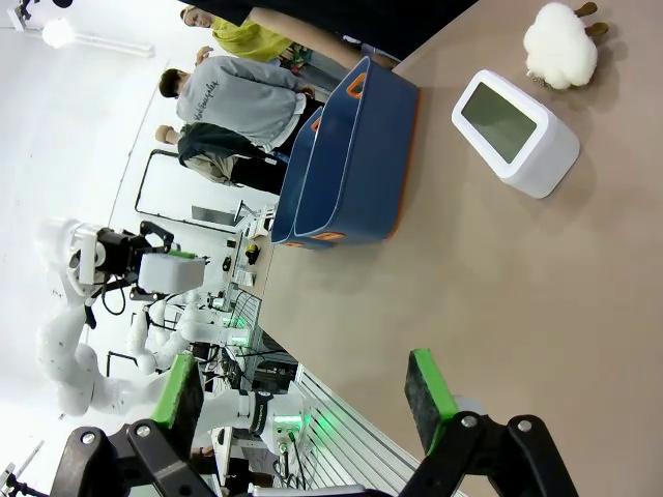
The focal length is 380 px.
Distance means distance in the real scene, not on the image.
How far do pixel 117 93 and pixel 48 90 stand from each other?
1.037 m

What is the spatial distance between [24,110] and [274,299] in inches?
194.46

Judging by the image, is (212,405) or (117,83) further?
(117,83)

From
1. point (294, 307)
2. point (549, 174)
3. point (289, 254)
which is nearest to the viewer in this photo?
point (549, 174)

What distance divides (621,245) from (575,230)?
1.78 inches

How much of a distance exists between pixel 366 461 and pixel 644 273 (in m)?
0.673

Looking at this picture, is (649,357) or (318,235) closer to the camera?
(649,357)

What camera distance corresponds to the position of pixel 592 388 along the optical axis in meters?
0.201

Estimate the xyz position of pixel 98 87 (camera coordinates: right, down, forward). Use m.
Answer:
(-3.010, -2.173, 3.835)

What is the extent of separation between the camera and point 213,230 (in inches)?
198.41

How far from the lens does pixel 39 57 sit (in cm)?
339.3

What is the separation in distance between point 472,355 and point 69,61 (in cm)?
553.9

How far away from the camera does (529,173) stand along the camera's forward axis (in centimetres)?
25.7

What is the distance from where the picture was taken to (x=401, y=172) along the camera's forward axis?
516 millimetres

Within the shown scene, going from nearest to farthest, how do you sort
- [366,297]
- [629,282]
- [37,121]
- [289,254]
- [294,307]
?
[629,282]
[366,297]
[294,307]
[289,254]
[37,121]

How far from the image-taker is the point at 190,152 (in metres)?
2.617

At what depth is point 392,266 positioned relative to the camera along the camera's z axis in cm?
50.4

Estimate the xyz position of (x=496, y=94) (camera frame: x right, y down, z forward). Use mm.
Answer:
(152, -148, 301)

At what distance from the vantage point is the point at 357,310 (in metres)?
0.565

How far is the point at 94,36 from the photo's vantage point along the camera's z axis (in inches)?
140.64

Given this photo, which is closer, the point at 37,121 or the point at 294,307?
the point at 294,307

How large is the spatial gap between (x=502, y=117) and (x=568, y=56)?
3.28 inches

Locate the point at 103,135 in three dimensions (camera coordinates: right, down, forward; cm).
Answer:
(-290.8, -153.2, 397.1)
